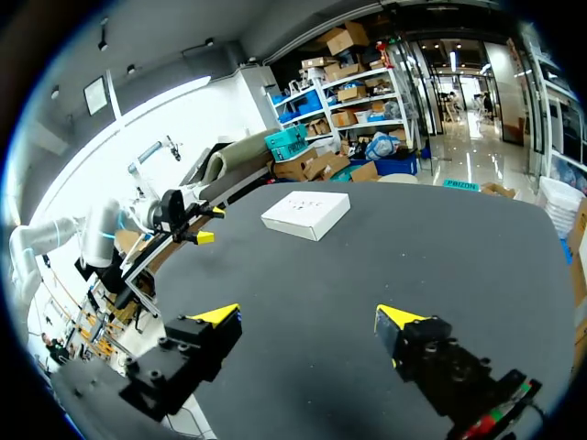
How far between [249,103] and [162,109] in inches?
64.70

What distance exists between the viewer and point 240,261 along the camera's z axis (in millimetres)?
474

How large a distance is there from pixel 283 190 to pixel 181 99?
3.30 metres

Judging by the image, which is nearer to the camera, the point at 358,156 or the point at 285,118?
the point at 358,156

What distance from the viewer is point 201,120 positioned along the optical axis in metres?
2.58

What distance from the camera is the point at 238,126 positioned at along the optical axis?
121.35 inches

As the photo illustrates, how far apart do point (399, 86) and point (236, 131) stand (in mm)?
2731

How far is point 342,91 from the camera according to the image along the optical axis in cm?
204.0

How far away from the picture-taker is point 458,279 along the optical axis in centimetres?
22.5

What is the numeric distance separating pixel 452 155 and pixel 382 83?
169.5cm

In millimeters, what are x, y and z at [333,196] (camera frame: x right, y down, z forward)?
(71, -98, 491)

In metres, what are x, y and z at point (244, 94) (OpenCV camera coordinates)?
(-1.165, -2.637, 2.800)

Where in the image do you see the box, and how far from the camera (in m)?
[304,214], 0.472 m

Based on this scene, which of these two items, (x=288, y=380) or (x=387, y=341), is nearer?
(x=387, y=341)

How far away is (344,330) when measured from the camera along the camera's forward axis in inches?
9.56

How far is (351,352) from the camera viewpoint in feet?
0.70

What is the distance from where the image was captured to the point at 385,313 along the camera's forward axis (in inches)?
3.62

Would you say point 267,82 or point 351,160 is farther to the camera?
point 267,82
